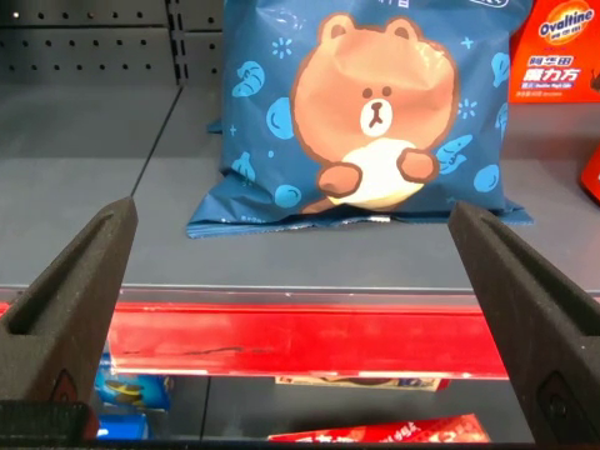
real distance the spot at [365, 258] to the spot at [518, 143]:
20.4 centimetres
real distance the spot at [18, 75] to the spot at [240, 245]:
38.5 centimetres
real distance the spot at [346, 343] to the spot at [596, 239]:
17.1 centimetres
